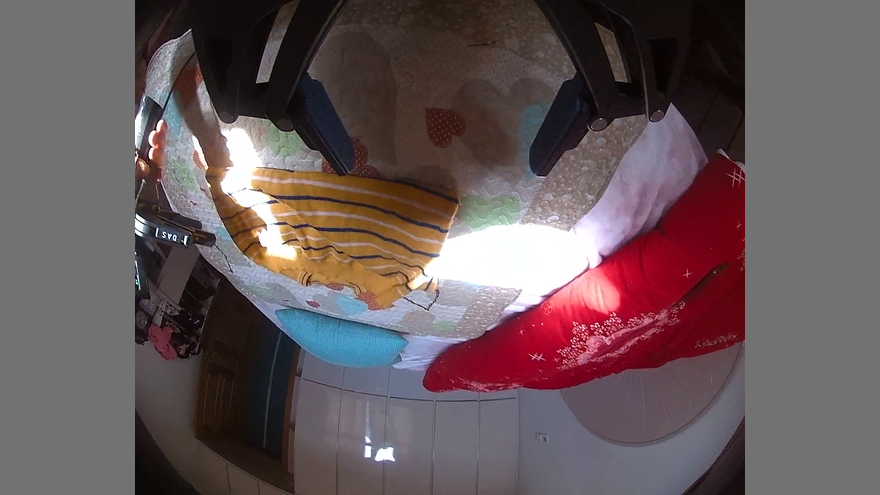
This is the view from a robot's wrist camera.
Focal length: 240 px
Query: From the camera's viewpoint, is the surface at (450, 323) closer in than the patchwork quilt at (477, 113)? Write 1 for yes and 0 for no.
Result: 0
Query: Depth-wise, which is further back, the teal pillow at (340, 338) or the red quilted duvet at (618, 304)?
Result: the teal pillow
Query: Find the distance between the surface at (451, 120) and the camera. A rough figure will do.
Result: roughly 210 mm
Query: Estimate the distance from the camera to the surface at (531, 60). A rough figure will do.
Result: roughly 154 mm
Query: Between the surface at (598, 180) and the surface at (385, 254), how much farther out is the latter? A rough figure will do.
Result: roughly 74 mm
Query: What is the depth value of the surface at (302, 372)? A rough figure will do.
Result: roughly 1669 mm
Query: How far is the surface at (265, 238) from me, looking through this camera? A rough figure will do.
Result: roughly 326 mm
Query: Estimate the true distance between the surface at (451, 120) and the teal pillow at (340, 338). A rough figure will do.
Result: roughly 653 mm
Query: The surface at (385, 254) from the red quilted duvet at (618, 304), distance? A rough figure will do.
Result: roughly 409 mm
